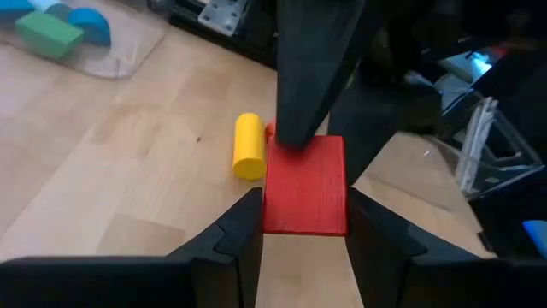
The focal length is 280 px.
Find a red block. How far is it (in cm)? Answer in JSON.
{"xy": [306, 188], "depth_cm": 9.7}
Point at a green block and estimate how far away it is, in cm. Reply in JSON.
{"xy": [49, 35], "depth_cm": 23.6}
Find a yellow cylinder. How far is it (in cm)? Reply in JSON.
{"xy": [249, 163], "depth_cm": 23.8}
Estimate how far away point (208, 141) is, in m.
0.263
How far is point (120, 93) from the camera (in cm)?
25.6
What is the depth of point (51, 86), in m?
0.228
